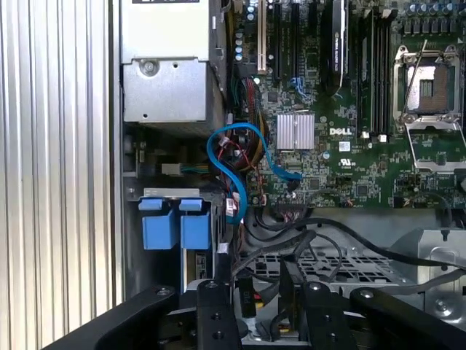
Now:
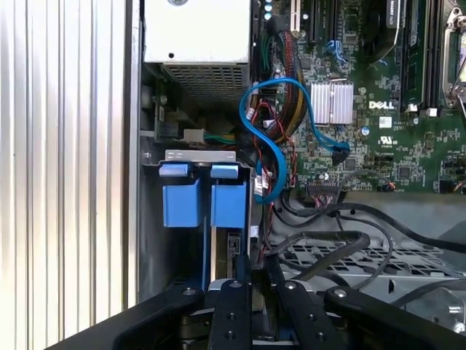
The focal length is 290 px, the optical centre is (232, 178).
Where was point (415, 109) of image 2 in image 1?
[367, 136]
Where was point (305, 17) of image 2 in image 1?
[270, 57]
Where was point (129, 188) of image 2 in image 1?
[115, 221]
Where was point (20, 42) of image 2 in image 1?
[25, 82]
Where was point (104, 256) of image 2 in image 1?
[102, 268]
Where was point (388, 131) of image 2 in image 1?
[347, 154]
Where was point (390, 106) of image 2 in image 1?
[348, 132]
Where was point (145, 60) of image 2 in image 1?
[125, 120]
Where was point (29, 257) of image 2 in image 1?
[37, 270]
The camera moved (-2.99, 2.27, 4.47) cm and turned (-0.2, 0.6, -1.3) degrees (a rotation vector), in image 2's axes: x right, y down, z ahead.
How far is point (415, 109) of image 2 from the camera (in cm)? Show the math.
Match in image 1: (367, 136)
Lens distortion: small
Corrected for the turn = (367, 136) rotated by (0.2, -0.6, 1.3) degrees = (364, 138)
Parallax in x = 364 − 415 = -51 px
Pixels from centre = 364 − 232 = 132 px
Depth = (focal length × move right − pixels from centre × move ahead) / parallax = (290 × (-2.99) − 132 × 4.47) / (-51) = (-867.1 − 590.04) / (-51) = -1457.14 / (-51) = 28.6 cm
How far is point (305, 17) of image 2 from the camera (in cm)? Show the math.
Match in image 1: (270, 57)
Lens distortion: small
Corrected for the turn = (270, 57) rotated by (0.2, -0.6, 1.3) degrees = (270, 57)
Parallax in y = 57 − 17 = 40 px
Pixels from centre = 57 − 178 = -121 px
Depth = (focal length × move down − pixels from centre × move ahead) / parallax = (290 × 2.27 − (-121) × 4.47) / 40 = (658.3 − (-540.87)) / 40 = 1199.17 / 40 = 30.0 cm
